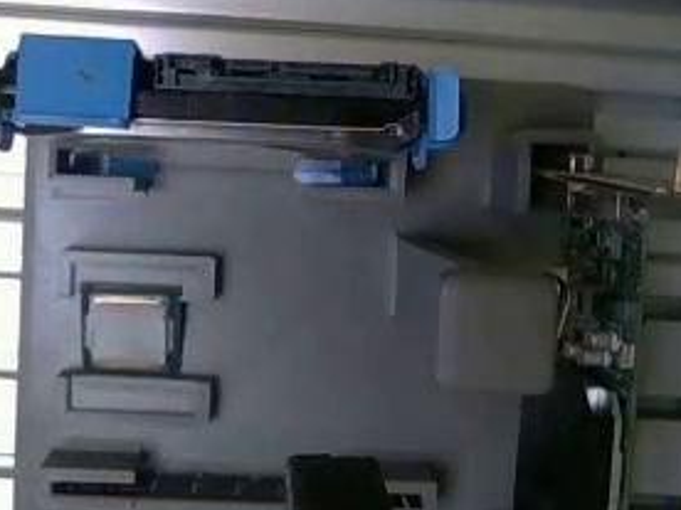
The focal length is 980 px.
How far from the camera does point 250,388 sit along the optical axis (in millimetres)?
376

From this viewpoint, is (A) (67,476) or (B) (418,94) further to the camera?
(A) (67,476)

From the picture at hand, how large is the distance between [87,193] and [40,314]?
0.05 meters

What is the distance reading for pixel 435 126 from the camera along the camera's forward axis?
215mm

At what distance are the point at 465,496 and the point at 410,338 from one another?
65mm

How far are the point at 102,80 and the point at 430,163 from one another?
182mm

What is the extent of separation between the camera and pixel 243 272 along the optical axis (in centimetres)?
37.1

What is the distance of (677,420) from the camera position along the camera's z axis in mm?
399

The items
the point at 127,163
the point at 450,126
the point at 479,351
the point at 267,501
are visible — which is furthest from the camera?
the point at 267,501

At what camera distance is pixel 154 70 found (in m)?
0.22

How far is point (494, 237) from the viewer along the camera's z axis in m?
0.38

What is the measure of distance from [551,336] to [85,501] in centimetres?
19.2

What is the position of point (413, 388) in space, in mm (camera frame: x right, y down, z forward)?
(27, 50, 380)

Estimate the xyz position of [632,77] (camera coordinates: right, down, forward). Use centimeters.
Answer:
(11.3, -7.0, 38.5)

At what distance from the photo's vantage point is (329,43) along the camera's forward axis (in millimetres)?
373

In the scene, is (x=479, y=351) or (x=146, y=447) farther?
(x=146, y=447)

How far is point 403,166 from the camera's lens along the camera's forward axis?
337 millimetres

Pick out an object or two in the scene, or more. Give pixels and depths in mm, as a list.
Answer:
- dark slit (218, 489): 369 mm
